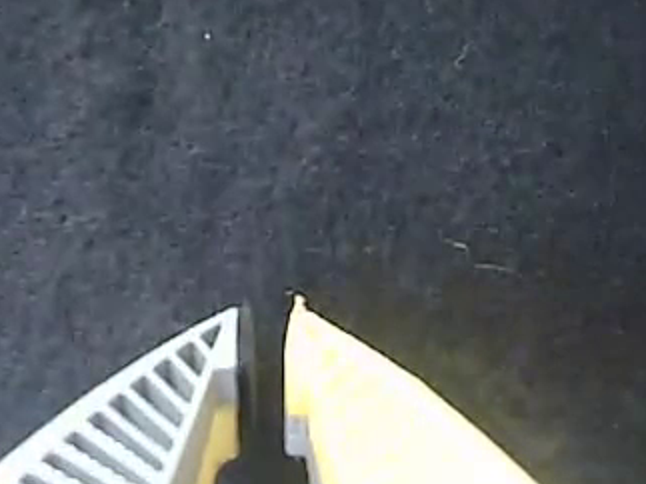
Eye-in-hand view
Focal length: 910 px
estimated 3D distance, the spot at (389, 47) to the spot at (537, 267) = 4 centimetres
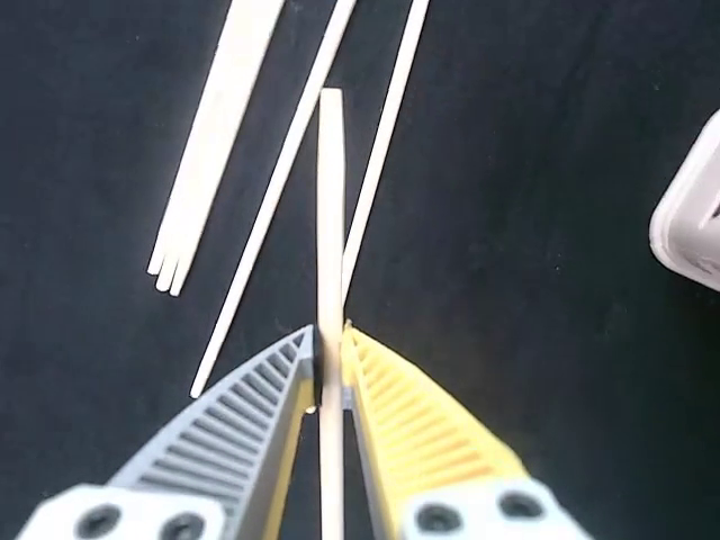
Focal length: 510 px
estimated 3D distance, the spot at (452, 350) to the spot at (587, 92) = 12 centimetres
